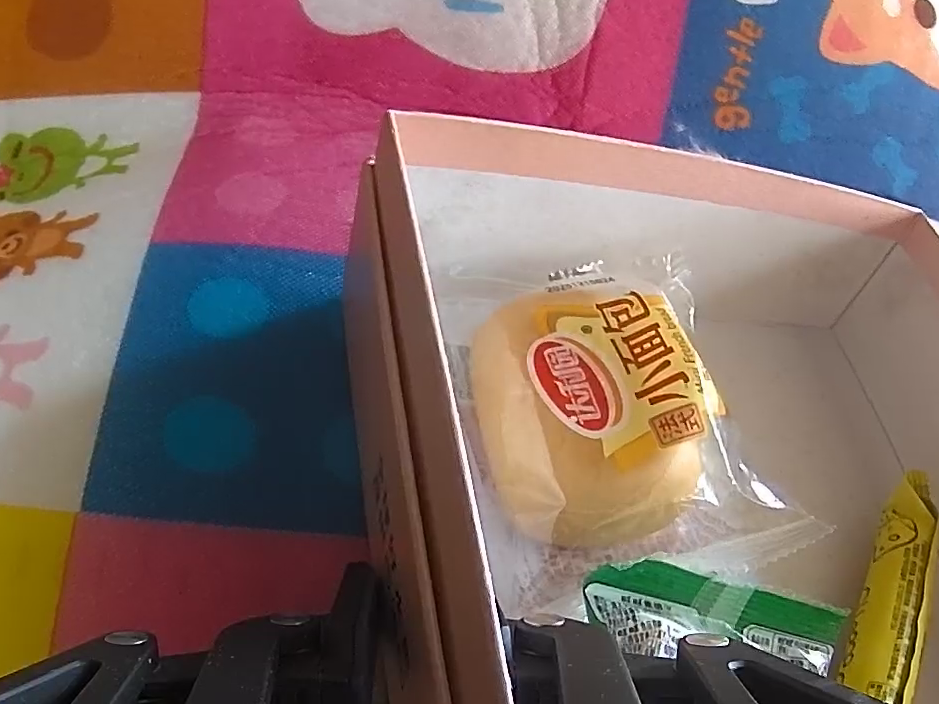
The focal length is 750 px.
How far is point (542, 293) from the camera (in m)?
0.191
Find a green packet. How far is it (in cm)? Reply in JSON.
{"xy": [648, 603], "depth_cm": 15.4}
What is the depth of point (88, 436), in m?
0.178
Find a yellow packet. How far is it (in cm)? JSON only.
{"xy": [893, 607], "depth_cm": 16.7}
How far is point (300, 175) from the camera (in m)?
0.250
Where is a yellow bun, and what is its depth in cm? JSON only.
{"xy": [565, 495], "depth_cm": 16.2}
